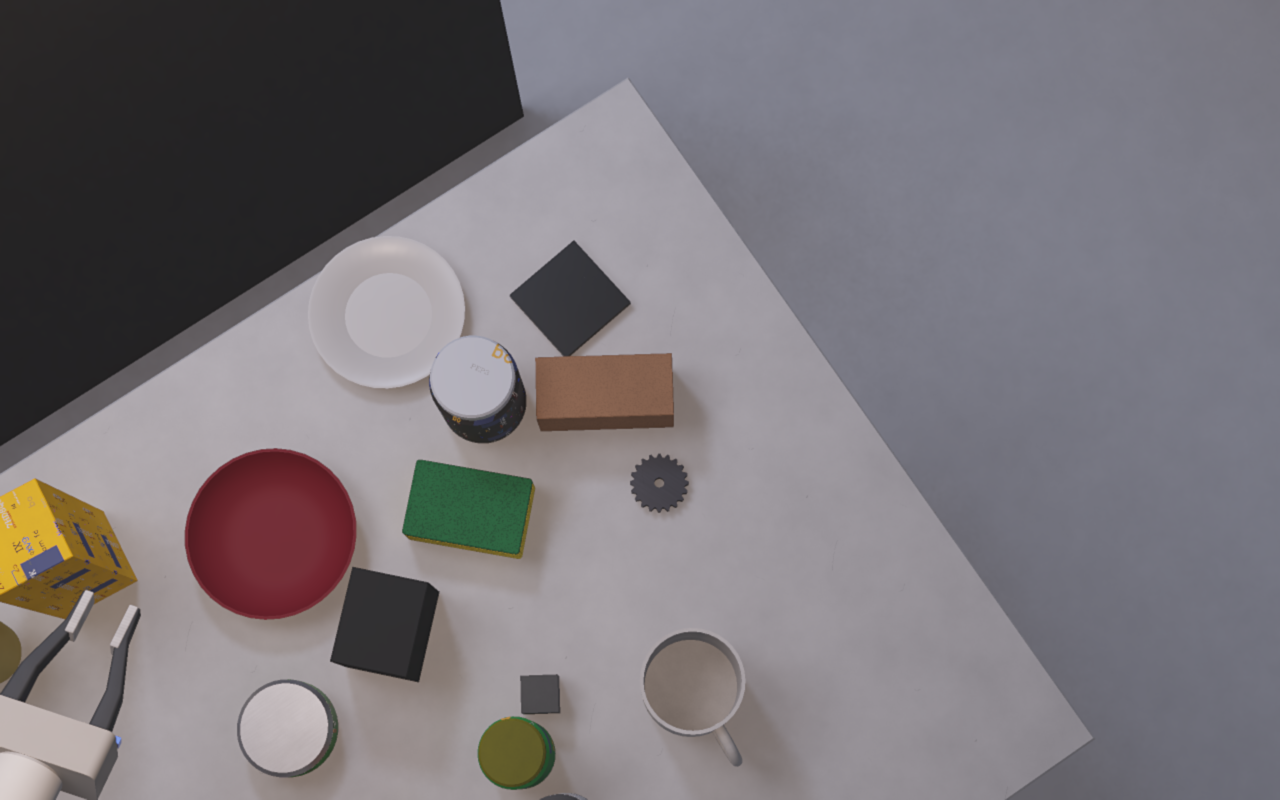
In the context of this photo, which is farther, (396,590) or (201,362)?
(201,362)

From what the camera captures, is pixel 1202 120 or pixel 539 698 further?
pixel 1202 120

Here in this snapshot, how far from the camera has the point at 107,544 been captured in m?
1.62

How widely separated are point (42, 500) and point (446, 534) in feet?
1.14

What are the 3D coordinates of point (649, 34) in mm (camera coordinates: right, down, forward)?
(14, -526, 2633)

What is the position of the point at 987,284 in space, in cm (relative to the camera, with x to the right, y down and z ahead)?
(48.5, -16.1, 255.2)

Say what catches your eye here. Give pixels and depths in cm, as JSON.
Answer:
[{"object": "tile", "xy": [570, 299], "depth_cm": 170.7}, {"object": "gear", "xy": [656, 493], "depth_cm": 166.9}]

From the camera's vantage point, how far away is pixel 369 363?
169.7 cm

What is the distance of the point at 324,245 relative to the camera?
2.57 metres

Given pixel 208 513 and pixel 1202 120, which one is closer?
pixel 208 513

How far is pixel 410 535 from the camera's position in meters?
1.63

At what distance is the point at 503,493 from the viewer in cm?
164.0

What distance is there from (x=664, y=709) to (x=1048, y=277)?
3.804ft

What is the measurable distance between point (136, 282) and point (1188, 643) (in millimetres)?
1456

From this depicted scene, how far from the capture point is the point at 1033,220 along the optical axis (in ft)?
8.43

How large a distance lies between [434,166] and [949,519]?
0.87 metres

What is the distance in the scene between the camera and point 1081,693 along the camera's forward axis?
7.995 feet

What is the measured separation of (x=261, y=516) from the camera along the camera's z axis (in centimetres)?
167.4
